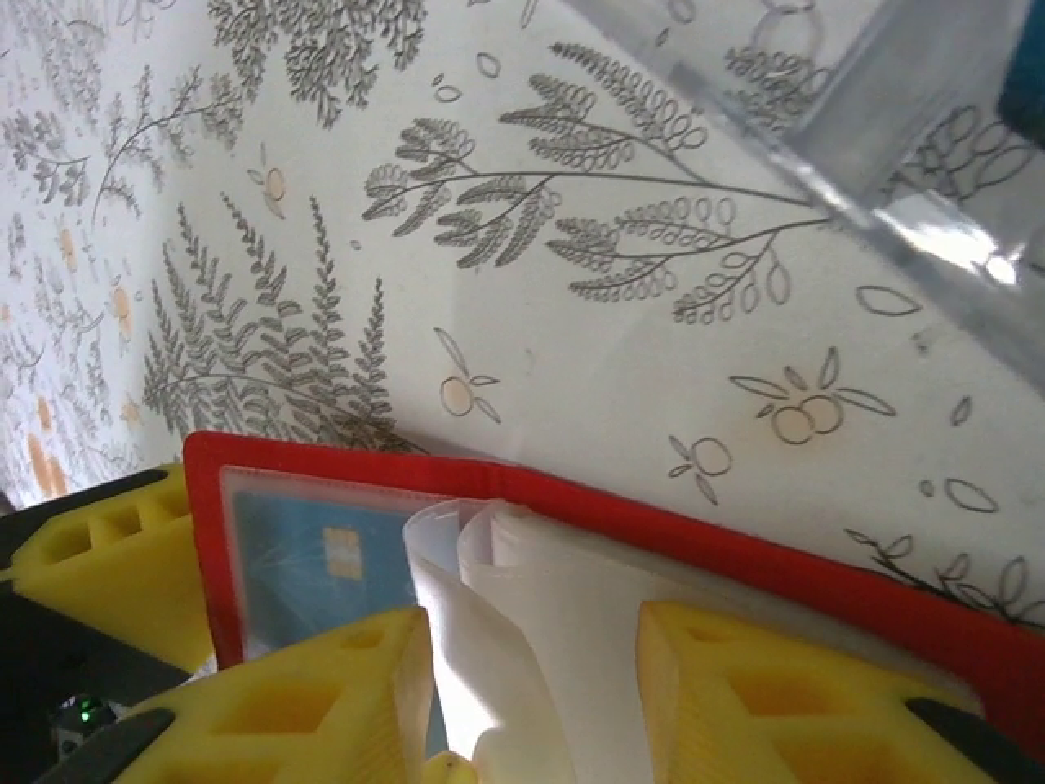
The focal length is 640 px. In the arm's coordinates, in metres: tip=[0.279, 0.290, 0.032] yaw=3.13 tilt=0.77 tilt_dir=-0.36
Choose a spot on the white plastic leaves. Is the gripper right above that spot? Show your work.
White plastic leaves: at (490, 572)
Spot straight below the gripper: (589, 599)
Gap right in the image ≈ -0.019 m
Gap up in the image ≈ 0.001 m
Image right, in the arm's axes = (cos(yaw), sin(yaw)) = (cos(3.13), sin(3.13)) = (-1.000, 0.012)
Image up, in the arm's axes = (-sin(yaw), cos(yaw)) = (-0.012, -1.000)
Move = gap right · image right + gap up · image up = -0.019 · (-1.000, 0.012) + 0.001 · (-0.012, -1.000) = (0.019, -0.001) m
Goal = tip + move = (0.279, 0.290) + (0.019, -0.001) = (0.298, 0.289) m
Length of the move = √(0.019² + (-0.001)²) = 0.019 m
Lined up (within 0.02 m)? 0.019 < 0.02, so yes
